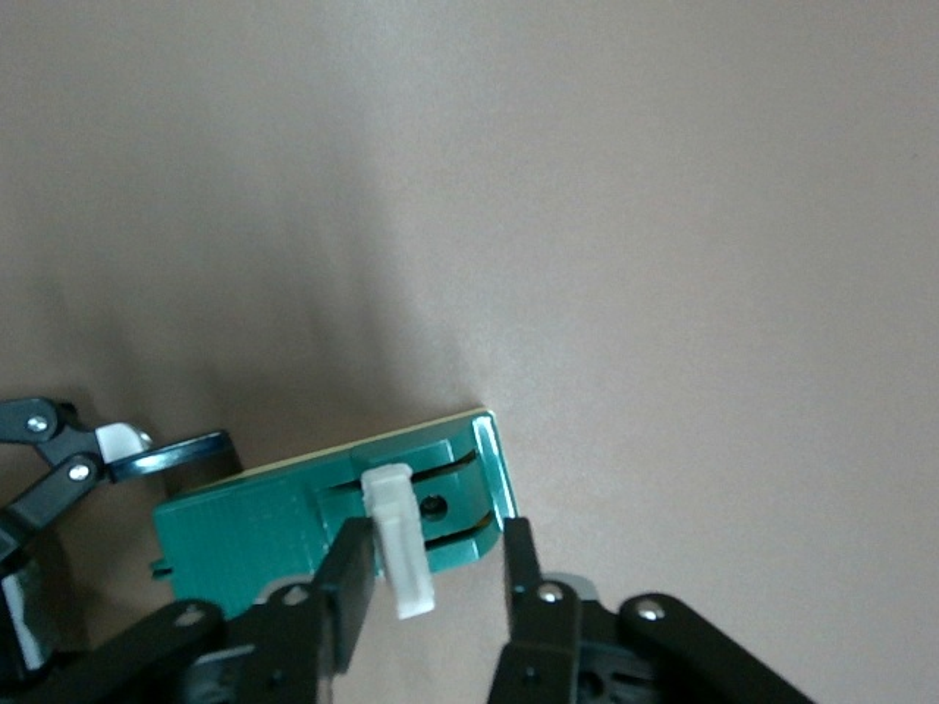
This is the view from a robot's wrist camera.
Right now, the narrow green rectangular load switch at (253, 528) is 7 cm from the gripper tips.
